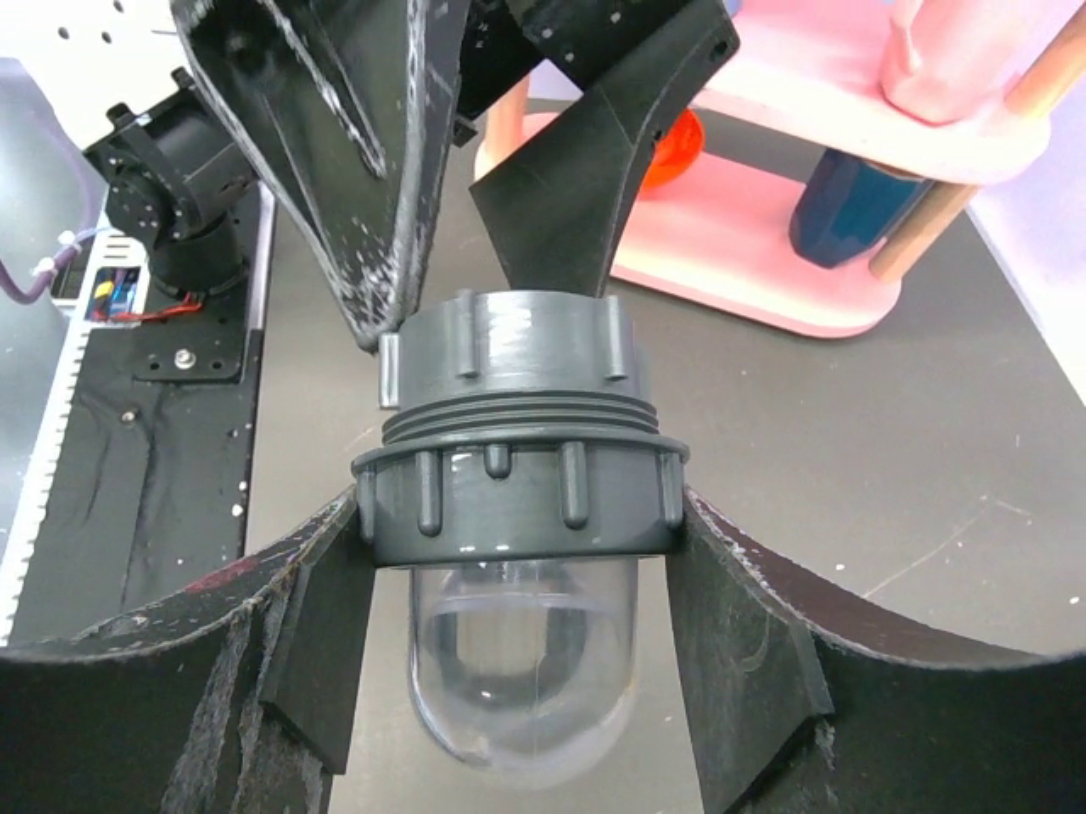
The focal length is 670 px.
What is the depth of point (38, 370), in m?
0.445
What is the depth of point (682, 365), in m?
0.543
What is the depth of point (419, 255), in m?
0.134
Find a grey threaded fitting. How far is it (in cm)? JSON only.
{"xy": [526, 450], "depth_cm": 11.1}
